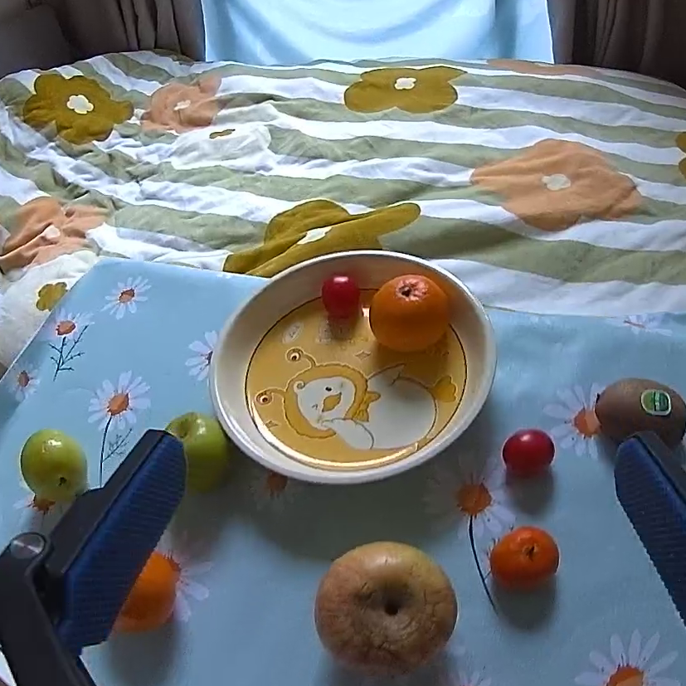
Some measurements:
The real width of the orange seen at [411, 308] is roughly 5.7 cm.
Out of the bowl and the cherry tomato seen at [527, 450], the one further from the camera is the bowl.
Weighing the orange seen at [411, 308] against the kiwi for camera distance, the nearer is the kiwi.
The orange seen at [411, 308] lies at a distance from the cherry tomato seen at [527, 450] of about 12.5 cm.
